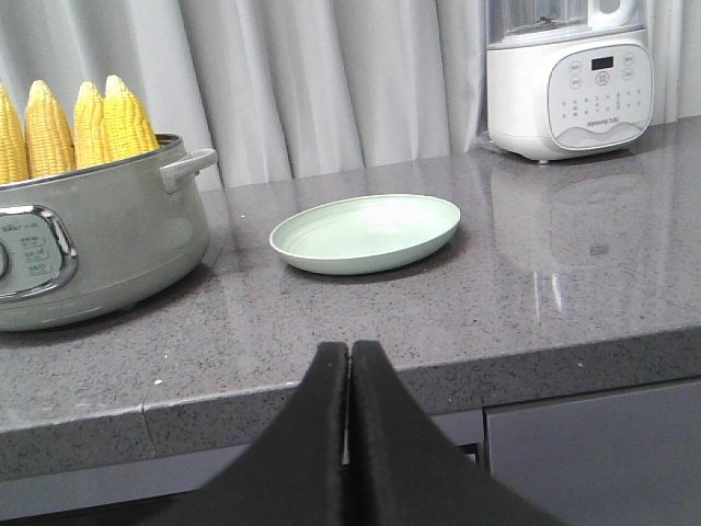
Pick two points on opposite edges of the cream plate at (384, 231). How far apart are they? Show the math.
Actual size ≈ 19.0 cm
Opposite edges: (272, 248), (458, 221)
Size in the image = √((458 - 272)² + (248 - 221)²) = 188 px
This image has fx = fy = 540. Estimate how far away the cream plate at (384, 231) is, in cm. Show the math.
Distance = focal length × actual size / size in the image = 540 × 19.0 / 188 = 54.6 cm
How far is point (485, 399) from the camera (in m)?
0.372
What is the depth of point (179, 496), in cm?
39.8
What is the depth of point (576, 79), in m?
0.725
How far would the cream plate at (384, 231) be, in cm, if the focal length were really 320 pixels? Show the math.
Distance = focal length × actual size / size in the image = 320 × 19.0 / 188 = 32.3 cm
